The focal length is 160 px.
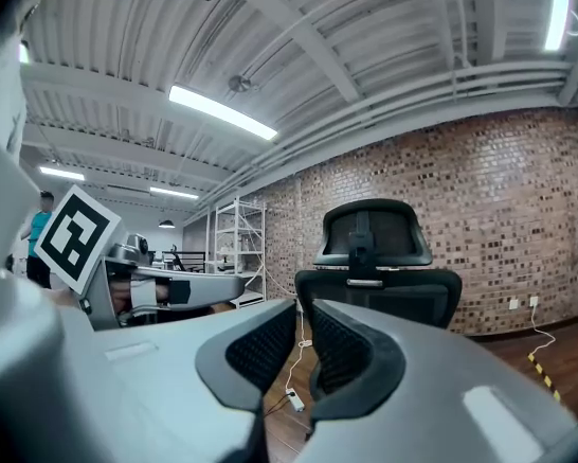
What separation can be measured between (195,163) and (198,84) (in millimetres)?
2124

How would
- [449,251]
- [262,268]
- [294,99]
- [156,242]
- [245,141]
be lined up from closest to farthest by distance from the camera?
[449,251], [294,99], [245,141], [262,268], [156,242]

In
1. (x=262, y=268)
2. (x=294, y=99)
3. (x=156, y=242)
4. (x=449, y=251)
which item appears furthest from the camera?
(x=156, y=242)

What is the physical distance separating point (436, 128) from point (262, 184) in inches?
123.48

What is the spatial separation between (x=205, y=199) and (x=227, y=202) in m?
0.837

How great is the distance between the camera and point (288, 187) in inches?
109.49

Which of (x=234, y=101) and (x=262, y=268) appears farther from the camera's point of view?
(x=262, y=268)

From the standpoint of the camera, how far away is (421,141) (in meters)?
1.303

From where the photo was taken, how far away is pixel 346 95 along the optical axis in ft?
4.454

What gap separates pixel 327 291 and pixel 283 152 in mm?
2401

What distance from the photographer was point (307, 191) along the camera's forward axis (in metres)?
2.459

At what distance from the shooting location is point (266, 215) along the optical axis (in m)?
3.172

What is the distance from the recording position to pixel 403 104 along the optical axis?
3.759ft

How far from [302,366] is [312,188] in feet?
7.365

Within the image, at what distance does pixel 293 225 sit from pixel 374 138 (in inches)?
69.46

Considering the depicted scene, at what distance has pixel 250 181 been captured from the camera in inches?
145.88

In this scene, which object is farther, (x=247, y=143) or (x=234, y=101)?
(x=247, y=143)

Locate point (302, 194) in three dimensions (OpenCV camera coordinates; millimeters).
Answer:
(211, -600, 2534)

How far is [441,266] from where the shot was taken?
1.185m

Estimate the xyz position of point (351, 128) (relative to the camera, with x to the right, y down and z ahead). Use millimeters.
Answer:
(782, -1299, 1694)

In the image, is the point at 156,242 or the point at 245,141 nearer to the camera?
the point at 245,141

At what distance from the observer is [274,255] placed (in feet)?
9.576

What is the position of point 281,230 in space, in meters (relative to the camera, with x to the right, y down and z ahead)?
(-0.142, -0.017, 2.839)
